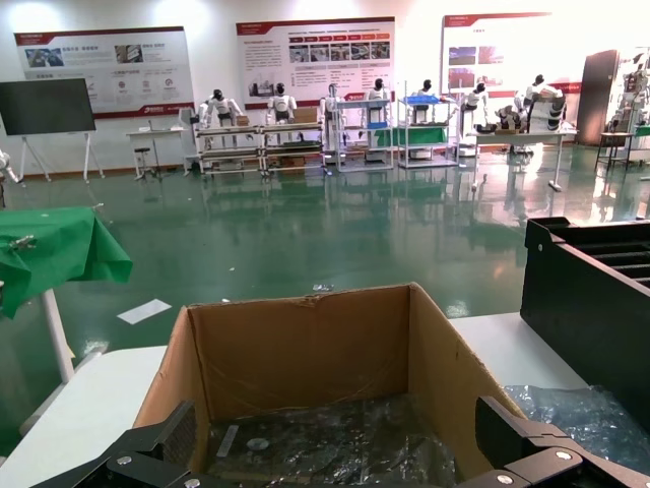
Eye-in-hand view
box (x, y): 306,356
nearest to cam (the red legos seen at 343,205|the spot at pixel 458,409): not in frame
